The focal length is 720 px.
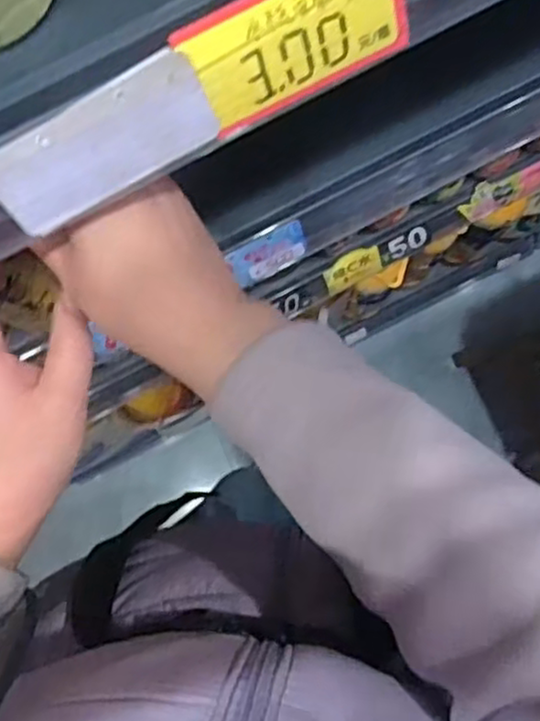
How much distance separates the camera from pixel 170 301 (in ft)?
1.03

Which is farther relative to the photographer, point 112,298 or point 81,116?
point 112,298

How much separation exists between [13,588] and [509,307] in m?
1.11

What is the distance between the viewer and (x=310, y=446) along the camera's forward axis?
0.29m

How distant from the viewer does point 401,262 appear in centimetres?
90.9

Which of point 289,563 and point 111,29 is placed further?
point 289,563

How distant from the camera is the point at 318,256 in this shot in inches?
31.69

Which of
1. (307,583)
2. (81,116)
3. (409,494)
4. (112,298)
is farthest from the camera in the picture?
(307,583)

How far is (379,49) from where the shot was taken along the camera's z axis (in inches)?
10.90

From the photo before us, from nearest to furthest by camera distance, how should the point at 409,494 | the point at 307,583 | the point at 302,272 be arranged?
1. the point at 409,494
2. the point at 307,583
3. the point at 302,272

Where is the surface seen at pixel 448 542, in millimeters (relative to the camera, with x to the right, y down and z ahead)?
(66, 67, 266)

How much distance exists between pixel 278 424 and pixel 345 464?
31mm

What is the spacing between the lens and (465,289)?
1.22 m

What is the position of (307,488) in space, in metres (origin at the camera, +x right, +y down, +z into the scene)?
(0.015, 0.051, 0.288)

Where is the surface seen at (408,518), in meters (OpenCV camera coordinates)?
(0.052, 0.060, 0.274)

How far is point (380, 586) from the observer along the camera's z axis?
28.0 cm

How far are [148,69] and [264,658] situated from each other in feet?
0.73

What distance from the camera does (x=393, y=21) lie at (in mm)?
271

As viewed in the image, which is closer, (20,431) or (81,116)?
(81,116)

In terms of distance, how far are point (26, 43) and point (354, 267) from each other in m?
0.63

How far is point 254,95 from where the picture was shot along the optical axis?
0.27m

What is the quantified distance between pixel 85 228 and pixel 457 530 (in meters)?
0.20

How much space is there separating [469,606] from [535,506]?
0.145ft
